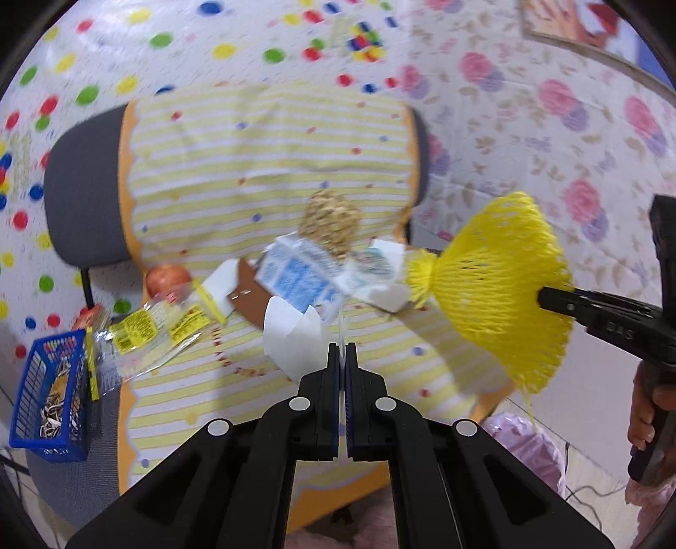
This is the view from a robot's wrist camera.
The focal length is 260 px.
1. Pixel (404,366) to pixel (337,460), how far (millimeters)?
129 mm
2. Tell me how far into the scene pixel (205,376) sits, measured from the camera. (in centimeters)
24.3 cm
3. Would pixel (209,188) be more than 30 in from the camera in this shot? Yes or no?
no
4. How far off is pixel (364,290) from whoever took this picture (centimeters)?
40.4 cm
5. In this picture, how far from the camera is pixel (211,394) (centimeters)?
22.5 cm
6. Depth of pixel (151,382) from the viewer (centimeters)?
22.6 cm
